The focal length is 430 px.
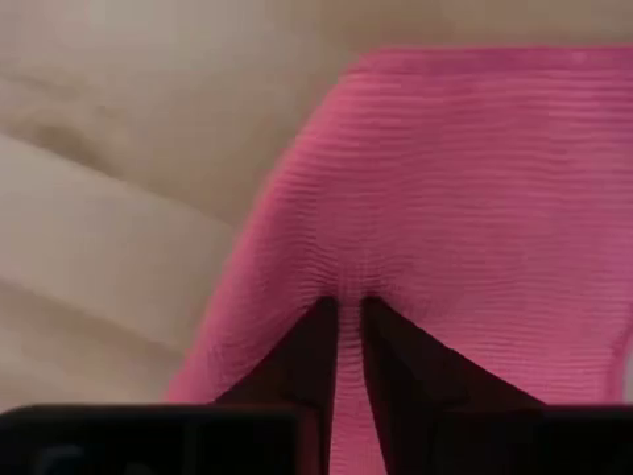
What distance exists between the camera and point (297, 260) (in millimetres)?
108

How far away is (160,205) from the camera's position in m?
0.108

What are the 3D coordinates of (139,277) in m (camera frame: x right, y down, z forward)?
(-0.049, 0.011, 0.117)

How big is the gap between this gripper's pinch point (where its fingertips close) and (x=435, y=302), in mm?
21

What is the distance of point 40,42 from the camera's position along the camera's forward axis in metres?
0.095

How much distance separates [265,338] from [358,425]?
39mm

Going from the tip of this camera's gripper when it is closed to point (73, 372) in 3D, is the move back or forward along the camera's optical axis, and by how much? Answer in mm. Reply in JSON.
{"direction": "forward", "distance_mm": 25}

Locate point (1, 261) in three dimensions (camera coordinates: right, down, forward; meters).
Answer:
(-0.089, 0.007, 0.119)

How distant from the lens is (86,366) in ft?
0.433

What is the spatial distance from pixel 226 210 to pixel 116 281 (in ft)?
0.132

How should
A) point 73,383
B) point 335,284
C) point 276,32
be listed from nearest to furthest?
point 276,32
point 335,284
point 73,383

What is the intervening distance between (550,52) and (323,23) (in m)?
0.047

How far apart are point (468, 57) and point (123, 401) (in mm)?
137

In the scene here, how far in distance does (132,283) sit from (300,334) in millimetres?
60

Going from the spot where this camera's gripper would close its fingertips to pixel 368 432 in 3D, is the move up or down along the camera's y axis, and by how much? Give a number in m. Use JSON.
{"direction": "down", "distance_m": 0.039}

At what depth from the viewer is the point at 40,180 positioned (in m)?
0.108

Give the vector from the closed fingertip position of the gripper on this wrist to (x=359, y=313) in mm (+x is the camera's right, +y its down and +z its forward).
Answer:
(1, 1, 3)

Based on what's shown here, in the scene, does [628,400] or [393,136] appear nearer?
[393,136]

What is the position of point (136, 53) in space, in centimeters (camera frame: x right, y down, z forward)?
(-3.9, -4.0, 9.3)

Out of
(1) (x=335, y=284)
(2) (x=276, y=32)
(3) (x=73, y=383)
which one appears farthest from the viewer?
(3) (x=73, y=383)

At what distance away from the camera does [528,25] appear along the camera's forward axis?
8.5cm

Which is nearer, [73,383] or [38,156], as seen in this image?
[38,156]

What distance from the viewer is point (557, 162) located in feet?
0.311

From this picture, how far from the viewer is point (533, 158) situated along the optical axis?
9.5 centimetres

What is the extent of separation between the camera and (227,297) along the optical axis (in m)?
0.115

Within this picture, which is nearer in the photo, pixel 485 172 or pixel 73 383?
pixel 485 172

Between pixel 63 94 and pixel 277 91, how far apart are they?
5.1 centimetres
